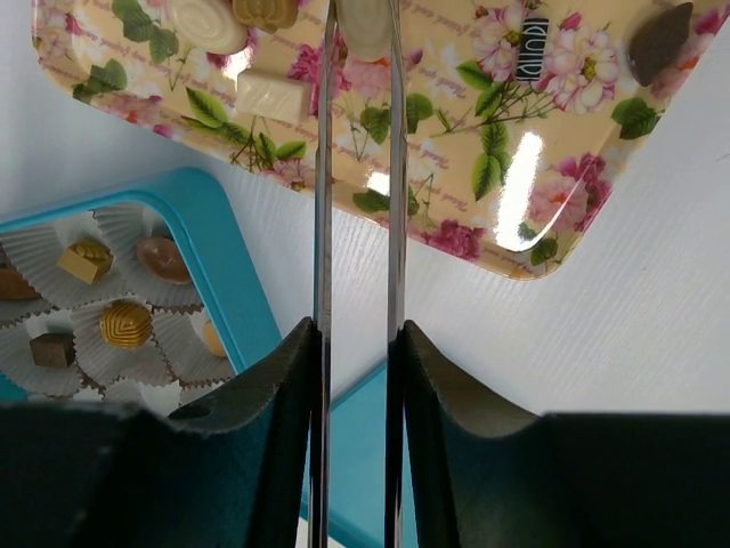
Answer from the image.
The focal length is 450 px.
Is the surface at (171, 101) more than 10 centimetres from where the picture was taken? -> yes
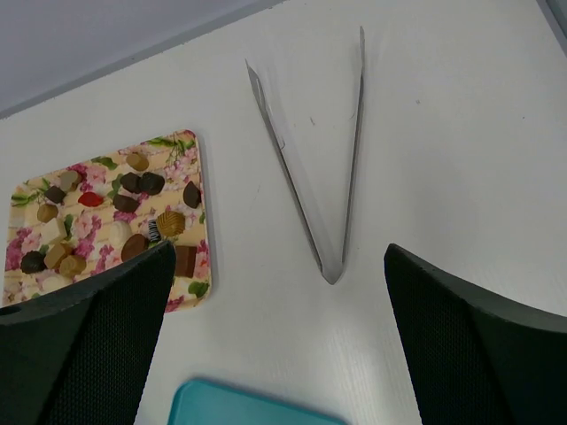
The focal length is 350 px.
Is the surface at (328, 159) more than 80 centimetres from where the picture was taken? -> no
